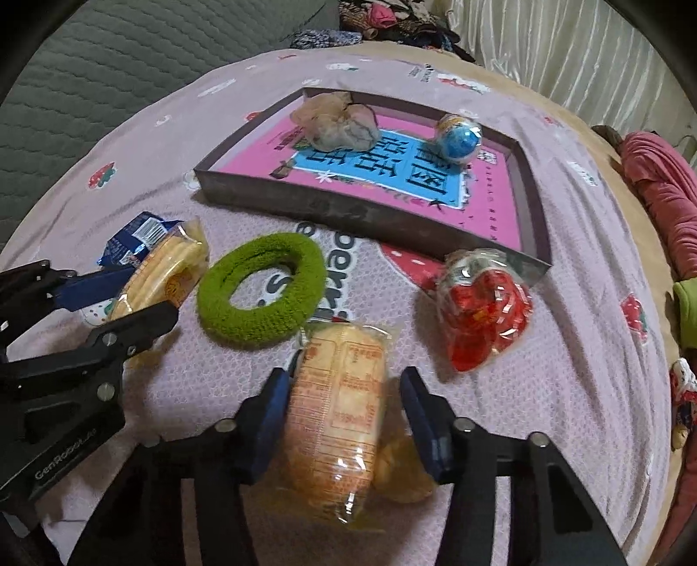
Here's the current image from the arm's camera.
Need the closer of pixel <475, 359> and pixel <468, 240> to the camera. I'd say pixel <475, 359>.
Okay, how far behind pixel <464, 153> does pixel <309, 87> sit? Something like 0.072 m.
Under 0.07 m from the camera, pixel <125, 368>? no
Would you say pixel <214, 102> or pixel <356, 350> is farther from the camera? Pixel <214, 102>, I'd say.
Pixel <464, 153> to pixel <475, 359>, how far? Best guess: 0.206 m.
Could you tell me how far apart pixel <468, 240> and pixel <309, 87> really are? Estimated: 0.322 m.
